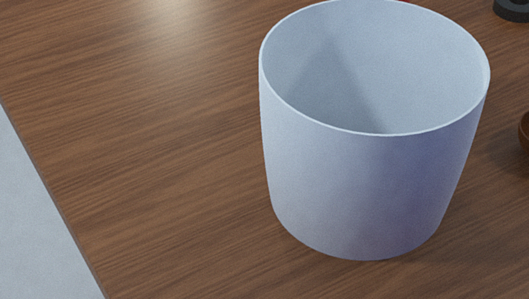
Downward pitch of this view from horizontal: 43 degrees
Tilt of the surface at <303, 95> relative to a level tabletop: 85 degrees
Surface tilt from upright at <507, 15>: 0 degrees
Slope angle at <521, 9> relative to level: 1 degree
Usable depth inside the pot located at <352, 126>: 0.19 metres
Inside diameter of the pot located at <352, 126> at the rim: 0.22 metres
